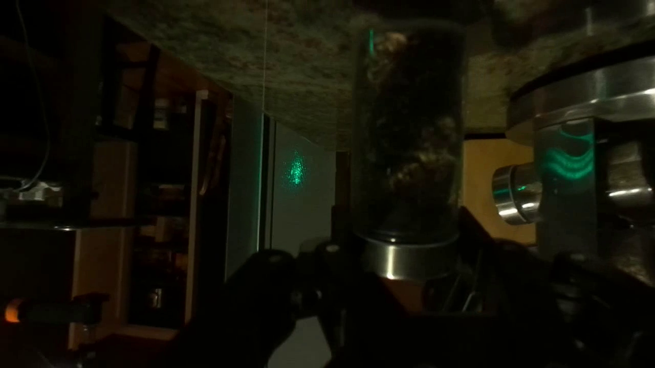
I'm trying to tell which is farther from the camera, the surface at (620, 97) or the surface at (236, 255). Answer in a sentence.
When the surface at (620, 97) and the surface at (236, 255) are compared by camera distance, the farther is the surface at (236, 255).

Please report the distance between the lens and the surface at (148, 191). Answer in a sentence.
From where the picture was taken, the surface at (148, 191) is about 3414 millimeters away.

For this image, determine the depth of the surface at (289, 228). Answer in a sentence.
The distance between the lens and the surface at (289, 228) is 572 millimeters.

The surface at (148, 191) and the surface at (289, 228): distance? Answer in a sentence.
The 3D distance between the surface at (148, 191) and the surface at (289, 228) comes to 3256 millimeters.

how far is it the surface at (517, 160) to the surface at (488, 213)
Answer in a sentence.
The distance from the surface at (517, 160) to the surface at (488, 213) is 60 millimeters.

